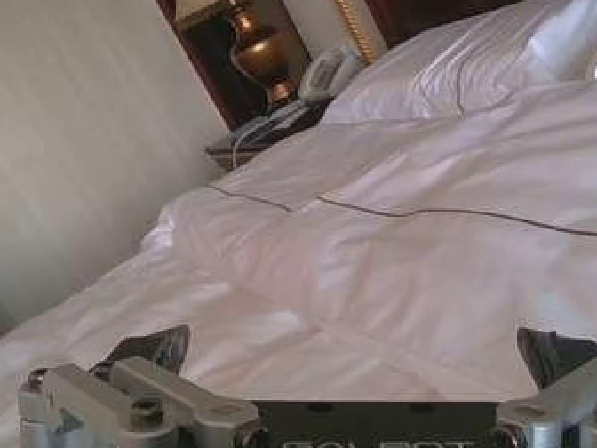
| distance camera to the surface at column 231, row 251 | 1.2 m |
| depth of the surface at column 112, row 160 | 3.6 m |
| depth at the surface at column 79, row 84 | 3.5 m |
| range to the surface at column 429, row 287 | 0.7 m |
